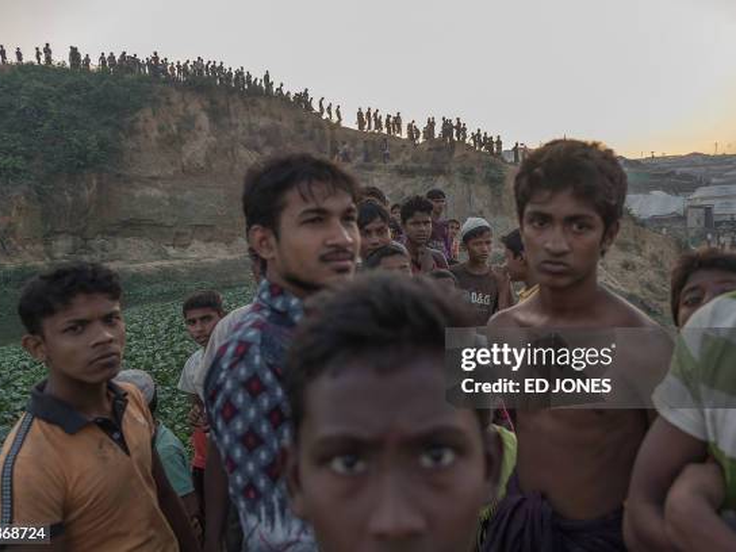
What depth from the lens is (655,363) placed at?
198 centimetres

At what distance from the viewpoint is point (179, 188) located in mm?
29761

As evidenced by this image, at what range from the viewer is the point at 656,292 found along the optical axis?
28.9 meters

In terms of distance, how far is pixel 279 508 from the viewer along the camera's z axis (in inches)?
57.4

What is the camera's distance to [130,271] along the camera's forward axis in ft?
80.1

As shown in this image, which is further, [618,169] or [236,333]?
[618,169]

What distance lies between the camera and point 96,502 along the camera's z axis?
2.07 meters

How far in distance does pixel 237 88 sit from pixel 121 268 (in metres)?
14.9

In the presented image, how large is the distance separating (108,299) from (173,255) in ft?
87.4

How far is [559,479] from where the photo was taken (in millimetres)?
2075

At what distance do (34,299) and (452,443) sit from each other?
1976mm

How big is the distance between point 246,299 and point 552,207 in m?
16.7

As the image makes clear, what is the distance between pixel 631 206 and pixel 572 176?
4569 cm

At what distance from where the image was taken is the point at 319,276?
188 cm

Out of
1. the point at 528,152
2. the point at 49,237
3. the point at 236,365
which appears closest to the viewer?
the point at 236,365

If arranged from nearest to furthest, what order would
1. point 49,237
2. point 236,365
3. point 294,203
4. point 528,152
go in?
point 236,365
point 294,203
point 528,152
point 49,237

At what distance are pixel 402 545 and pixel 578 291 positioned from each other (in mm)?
1463

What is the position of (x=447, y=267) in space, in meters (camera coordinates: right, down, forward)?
(0.75, -0.08, 5.70)

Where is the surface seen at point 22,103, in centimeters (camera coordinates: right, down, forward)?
(-1605, -801, 2789)

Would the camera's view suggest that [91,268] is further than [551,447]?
Yes

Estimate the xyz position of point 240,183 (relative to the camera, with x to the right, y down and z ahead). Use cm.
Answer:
(-675, -489, 3164)

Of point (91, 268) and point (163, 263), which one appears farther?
point (163, 263)

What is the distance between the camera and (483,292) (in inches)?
205
